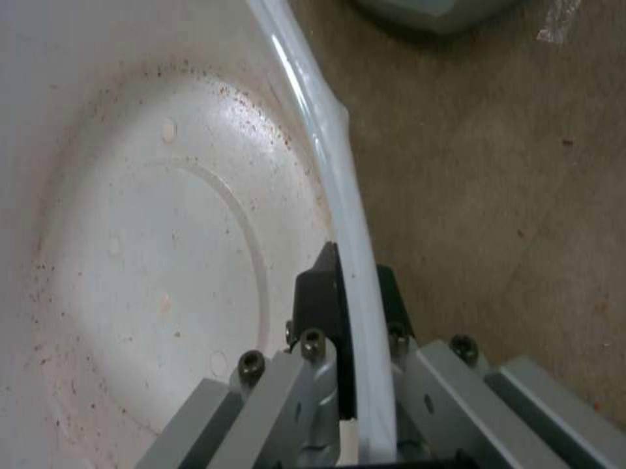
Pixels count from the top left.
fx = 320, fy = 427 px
Depth difference? the surface at (602, 202) vs. the surface at (23, 66). Use millimetres. A rough figure will do.
Answer: about 417 mm
Depth difference? the surface at (427, 274) vs. the surface at (158, 27). Use millimetres. A rough figure will do.
Answer: about 547 mm
Depth difference? the surface at (453, 305) vs. the white container near (149, 248). Use millimetres. A rough figure will do.
Answer: about 501 mm
How far off is the surface at (110, 368) from whoever took this picture? Use millimetres. A rough figure will do.
Answer: about 194 mm
Does the surface at (227, 277) lie beyond 110 mm of the camera?
Answer: yes
